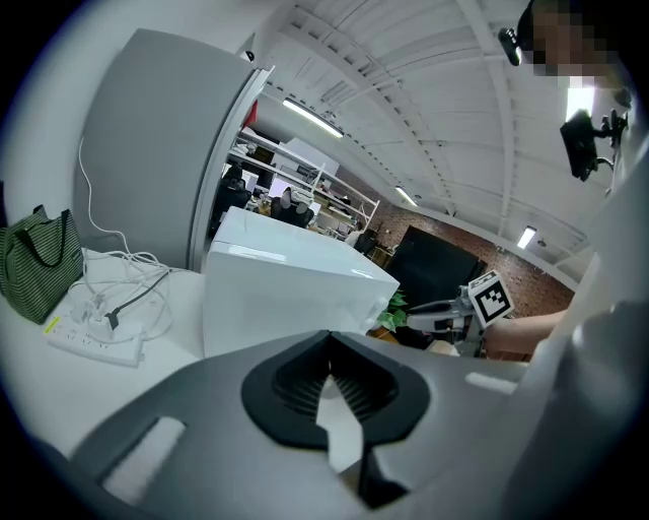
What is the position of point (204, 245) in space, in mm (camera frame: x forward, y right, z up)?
(483, -453, 48)

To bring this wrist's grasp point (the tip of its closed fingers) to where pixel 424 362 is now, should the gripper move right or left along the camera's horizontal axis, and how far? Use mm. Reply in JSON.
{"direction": "right", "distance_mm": 37}

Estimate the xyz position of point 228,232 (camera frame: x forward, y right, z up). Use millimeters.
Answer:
(220, -156, 42)

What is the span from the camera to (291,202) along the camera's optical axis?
1533mm

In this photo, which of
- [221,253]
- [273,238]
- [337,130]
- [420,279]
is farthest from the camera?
[337,130]

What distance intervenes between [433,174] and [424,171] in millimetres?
316

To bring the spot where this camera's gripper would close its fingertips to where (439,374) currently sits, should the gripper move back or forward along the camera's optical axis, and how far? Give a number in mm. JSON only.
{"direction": "back", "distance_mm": 66}

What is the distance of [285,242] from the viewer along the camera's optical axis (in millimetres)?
301

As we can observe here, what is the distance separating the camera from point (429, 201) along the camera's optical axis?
3.896 m

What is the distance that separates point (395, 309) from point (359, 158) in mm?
4139

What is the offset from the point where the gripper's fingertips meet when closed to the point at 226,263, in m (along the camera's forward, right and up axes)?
(0.063, -0.133, 0.047)

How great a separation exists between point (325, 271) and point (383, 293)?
217mm

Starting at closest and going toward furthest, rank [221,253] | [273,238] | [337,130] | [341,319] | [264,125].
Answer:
[221,253] → [273,238] → [341,319] → [337,130] → [264,125]

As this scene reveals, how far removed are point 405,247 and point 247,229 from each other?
26.11 inches

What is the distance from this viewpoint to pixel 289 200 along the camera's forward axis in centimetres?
151.3

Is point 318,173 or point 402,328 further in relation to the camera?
point 318,173

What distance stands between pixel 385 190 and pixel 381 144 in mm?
1910

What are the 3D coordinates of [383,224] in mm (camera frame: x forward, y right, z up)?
(5168, 2034, 1175)

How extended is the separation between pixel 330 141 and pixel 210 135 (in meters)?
3.767

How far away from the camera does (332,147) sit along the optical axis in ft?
10.752

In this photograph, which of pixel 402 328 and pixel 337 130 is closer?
pixel 402 328

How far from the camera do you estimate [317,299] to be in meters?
0.280

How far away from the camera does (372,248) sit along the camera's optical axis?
122.77 inches

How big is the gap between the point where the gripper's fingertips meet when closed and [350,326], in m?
0.318

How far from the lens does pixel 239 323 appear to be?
22.3cm

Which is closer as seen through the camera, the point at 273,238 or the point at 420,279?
the point at 273,238

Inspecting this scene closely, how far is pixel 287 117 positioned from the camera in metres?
2.570
